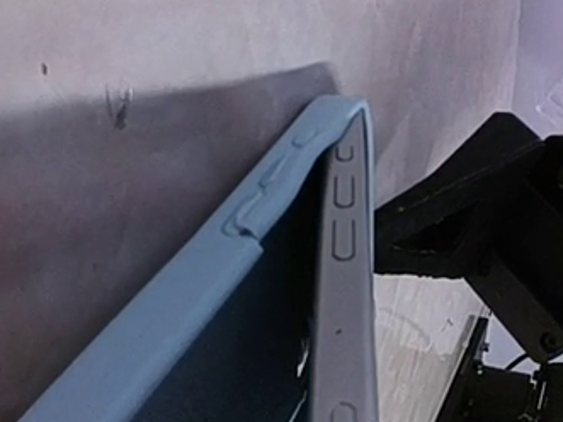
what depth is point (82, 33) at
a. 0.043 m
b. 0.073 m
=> b
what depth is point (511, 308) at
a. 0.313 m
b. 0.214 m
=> b
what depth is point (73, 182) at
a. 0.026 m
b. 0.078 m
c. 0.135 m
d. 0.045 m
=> b
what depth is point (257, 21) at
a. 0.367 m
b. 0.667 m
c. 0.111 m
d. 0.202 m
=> c
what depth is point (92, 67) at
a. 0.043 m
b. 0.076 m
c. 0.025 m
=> b
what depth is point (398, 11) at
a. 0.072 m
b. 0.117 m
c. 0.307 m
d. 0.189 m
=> d
